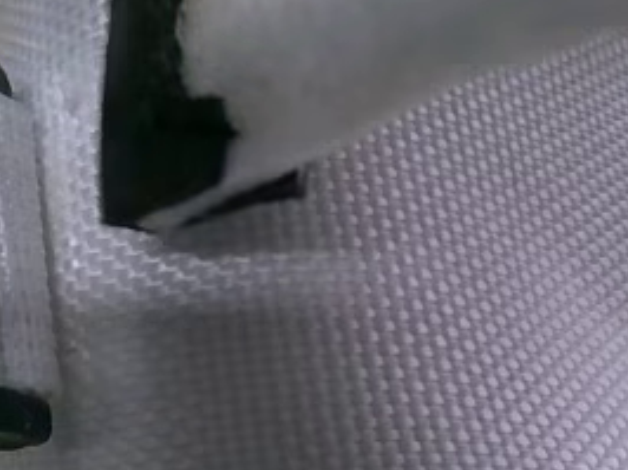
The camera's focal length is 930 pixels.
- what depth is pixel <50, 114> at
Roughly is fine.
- Around 9 centimetres.
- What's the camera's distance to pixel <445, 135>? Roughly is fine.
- It's 9 centimetres away.
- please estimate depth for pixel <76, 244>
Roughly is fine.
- Maybe 8 centimetres.
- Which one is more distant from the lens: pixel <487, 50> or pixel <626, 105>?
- It would be pixel <626, 105>.
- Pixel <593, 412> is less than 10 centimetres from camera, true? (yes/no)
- yes
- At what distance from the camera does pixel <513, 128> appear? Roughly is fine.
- Depth: 9 centimetres.
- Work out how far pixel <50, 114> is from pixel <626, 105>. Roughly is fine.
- Around 6 centimetres, point to point.
